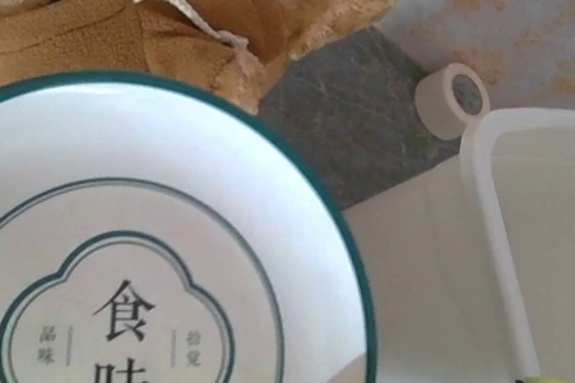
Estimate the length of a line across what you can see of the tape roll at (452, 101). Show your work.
Real size ~ 7.3 cm
Edge pixels: (422, 120), (482, 80)
Size in the image = sqrt((482 - 422)**2 + (120 - 80)**2) = 72 px
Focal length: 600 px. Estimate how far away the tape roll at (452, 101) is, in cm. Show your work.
Distance = focal length * real size / size in the image = 600 * 7.3 / 72 = 60.8 cm
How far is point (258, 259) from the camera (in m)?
0.224
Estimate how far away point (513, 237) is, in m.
0.515
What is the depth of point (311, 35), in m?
0.402
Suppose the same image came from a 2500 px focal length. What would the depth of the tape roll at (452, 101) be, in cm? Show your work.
Distance = focal length * real size / size in the image = 2500 * 7.3 / 72 = 253.5 cm
